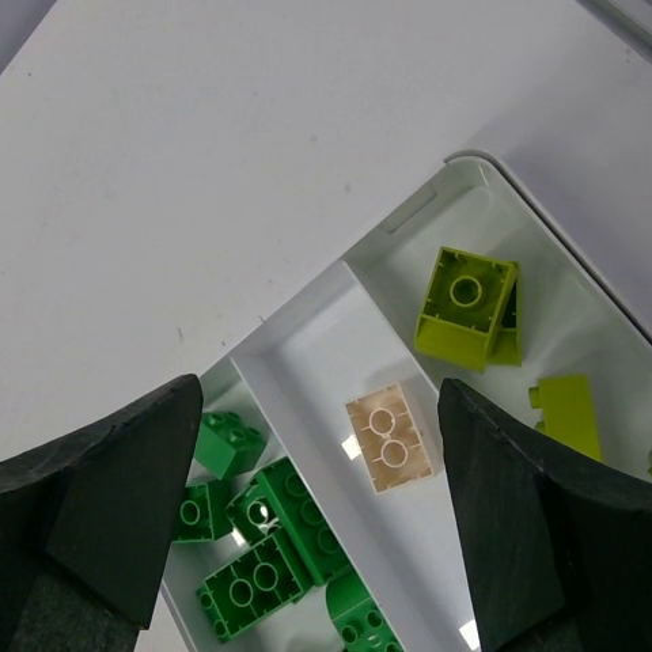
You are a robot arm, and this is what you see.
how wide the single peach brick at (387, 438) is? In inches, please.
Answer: 1.1 in
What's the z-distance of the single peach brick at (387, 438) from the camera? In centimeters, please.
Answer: 25.9 cm
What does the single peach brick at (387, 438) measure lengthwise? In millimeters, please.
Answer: 45 mm
